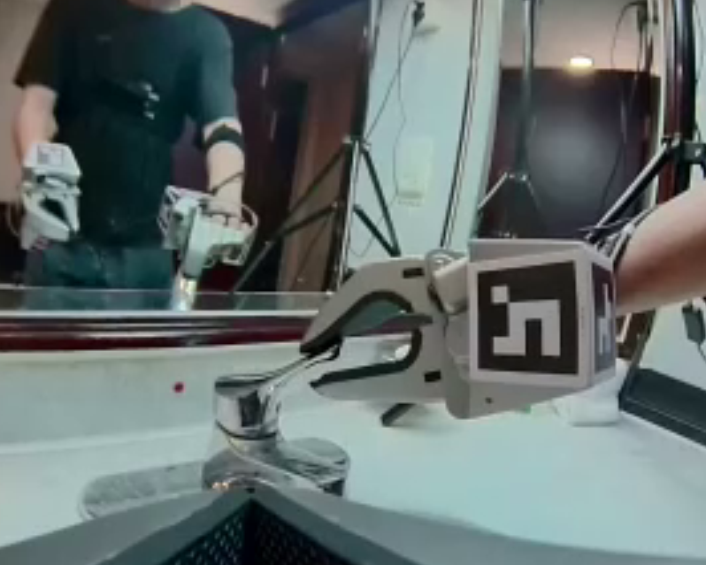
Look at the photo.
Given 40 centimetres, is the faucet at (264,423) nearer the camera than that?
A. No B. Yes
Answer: B. Yes
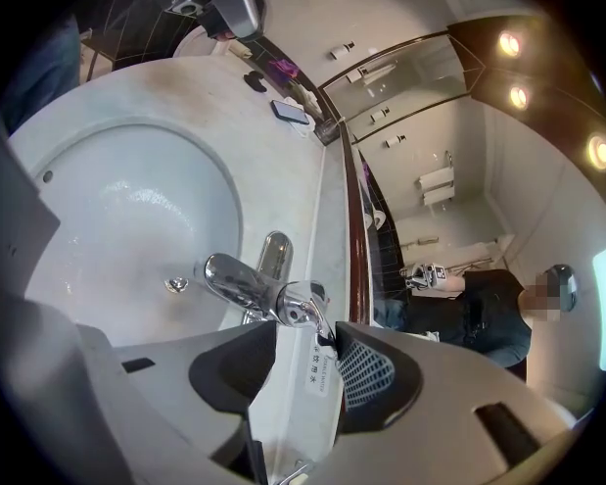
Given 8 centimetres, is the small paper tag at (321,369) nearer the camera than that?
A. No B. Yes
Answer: A. No
